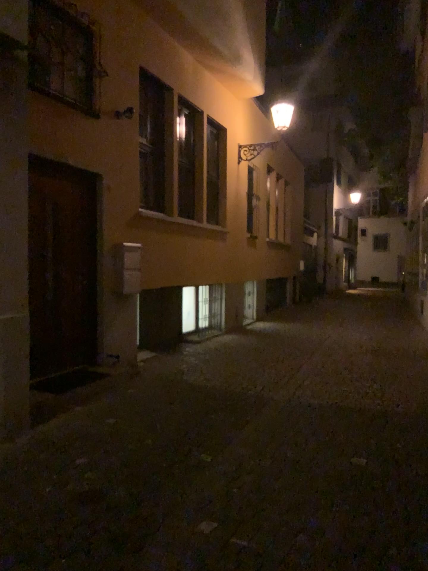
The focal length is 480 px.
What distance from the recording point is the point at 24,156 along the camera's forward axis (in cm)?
391

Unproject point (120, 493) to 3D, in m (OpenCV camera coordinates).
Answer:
(-0.60, 1.38, 3.09)

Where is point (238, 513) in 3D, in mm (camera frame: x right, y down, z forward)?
(154, 1419, 2904)

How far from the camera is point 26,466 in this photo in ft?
11.0

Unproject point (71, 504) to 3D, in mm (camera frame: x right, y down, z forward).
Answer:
(-868, 1376, 2928)

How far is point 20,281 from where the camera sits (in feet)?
12.9

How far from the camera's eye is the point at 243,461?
363 centimetres

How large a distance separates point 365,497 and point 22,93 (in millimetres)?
3818

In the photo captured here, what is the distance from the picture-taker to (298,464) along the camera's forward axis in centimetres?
358

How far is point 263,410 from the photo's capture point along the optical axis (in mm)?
4824

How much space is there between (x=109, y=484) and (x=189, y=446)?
0.85 m

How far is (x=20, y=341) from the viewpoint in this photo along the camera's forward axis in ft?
12.8

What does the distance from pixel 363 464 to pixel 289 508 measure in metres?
0.90

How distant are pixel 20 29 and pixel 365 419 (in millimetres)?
4556

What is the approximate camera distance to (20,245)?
12.8 feet

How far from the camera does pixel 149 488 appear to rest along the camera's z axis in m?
3.18
